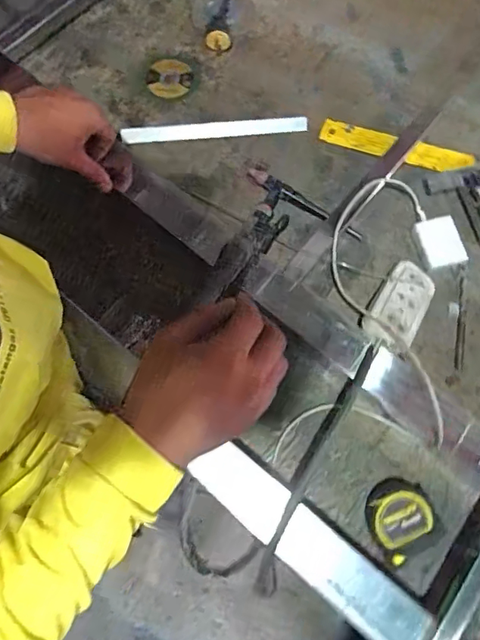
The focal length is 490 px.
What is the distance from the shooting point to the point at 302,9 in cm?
72.8

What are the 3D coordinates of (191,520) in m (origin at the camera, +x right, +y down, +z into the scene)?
(-0.099, 0.466, 1.266)

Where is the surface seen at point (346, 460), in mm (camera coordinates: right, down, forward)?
(124, 149, 553)

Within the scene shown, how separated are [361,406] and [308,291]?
149mm

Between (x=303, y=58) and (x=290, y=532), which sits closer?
(x=290, y=532)

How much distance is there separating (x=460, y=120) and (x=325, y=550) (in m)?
0.579

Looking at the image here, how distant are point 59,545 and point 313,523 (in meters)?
0.257

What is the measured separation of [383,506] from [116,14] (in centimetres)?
76.4

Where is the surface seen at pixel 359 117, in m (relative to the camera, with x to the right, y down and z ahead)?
(0.181, -0.305, 0.676)

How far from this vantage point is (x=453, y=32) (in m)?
0.683

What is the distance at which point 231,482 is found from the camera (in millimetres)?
511

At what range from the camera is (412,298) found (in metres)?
0.552

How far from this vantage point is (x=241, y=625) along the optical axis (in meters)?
1.198

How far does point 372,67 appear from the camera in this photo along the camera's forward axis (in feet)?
2.276

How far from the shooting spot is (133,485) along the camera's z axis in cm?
33.6

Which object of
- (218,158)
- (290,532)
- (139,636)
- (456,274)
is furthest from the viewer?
(139,636)

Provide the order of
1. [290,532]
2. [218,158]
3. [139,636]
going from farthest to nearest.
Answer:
[139,636] > [218,158] > [290,532]

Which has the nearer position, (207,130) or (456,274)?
(456,274)

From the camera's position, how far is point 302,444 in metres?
0.564

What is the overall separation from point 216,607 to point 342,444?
84.8 centimetres

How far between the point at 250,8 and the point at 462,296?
21.27 inches

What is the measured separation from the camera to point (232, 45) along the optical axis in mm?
700
